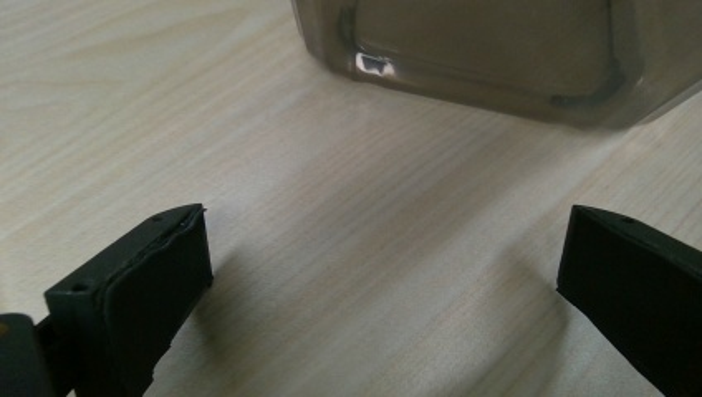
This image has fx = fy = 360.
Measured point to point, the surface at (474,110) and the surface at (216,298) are 0.10 metres apart.
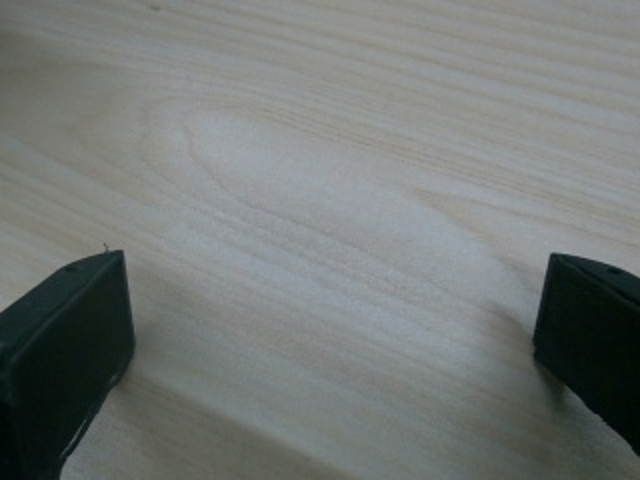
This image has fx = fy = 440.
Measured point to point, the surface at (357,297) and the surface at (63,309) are 0.06 metres apart.
